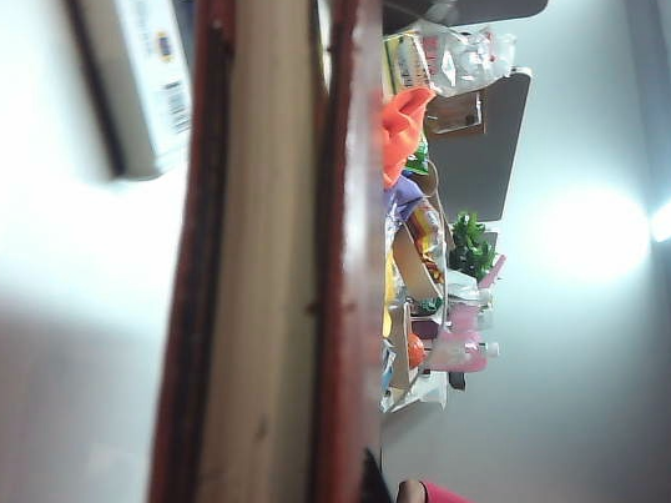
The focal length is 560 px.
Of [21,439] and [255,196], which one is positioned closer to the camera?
[255,196]

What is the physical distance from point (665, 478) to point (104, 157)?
14.766 feet

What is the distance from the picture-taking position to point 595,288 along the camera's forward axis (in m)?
3.958

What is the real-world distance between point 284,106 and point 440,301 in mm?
1118

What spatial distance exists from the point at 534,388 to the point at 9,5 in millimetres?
4099

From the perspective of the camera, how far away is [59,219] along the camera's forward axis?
0.802 ft

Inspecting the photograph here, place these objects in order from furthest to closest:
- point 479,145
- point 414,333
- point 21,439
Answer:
1. point 479,145
2. point 414,333
3. point 21,439

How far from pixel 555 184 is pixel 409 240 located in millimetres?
3422

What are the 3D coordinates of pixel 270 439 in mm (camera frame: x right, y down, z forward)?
(-8, 24, 72)

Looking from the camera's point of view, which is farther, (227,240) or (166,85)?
(166,85)

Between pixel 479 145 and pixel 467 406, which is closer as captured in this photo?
pixel 479 145

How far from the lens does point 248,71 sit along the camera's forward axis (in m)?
0.082

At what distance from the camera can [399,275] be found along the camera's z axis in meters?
1.040

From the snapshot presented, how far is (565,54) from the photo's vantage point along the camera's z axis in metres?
4.201

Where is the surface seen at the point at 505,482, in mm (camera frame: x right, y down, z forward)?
(1156, 1567, 3834)

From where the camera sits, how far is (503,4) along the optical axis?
0.953 m

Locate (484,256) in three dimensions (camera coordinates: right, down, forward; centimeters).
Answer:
(43.4, 1.5, 162.9)

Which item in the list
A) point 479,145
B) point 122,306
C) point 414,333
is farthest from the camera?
point 479,145

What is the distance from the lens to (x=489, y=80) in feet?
3.299

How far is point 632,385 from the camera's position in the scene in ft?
12.655

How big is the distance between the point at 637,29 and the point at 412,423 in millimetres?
3378

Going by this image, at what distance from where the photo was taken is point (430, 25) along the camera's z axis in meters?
0.931

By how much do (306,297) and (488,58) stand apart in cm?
101.5
